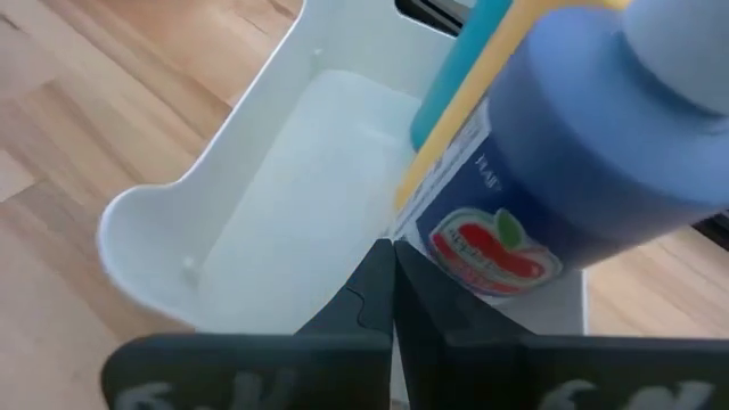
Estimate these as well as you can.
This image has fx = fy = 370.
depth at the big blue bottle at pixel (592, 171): 60mm.
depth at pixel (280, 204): 190mm.
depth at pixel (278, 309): 167mm.
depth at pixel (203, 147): 202mm.
